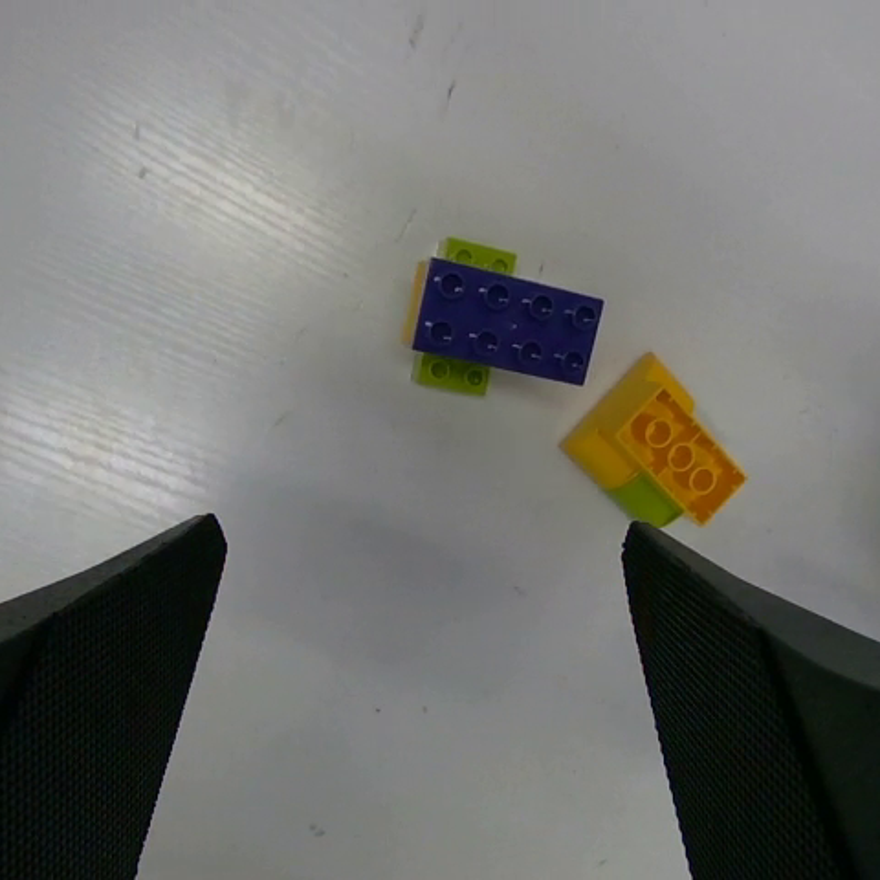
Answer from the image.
1. In a left-to-right scan of the image, is the orange-yellow brick at pixel (671, 451) met after or before the midpoint?
(1) before
(2) after
(2)
2. Using pixel coordinates with the origin at the top-left corner, does the orange-yellow brick at pixel (671, 451) have a larger x value than the blue-purple brick at pixel (506, 321)?
(1) yes
(2) no
(1)
